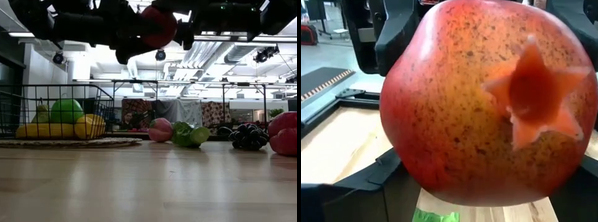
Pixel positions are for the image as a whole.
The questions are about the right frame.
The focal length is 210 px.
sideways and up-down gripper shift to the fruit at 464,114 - Left by 1.0 cm, up by 3.4 cm
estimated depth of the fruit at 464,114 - 5.9 cm
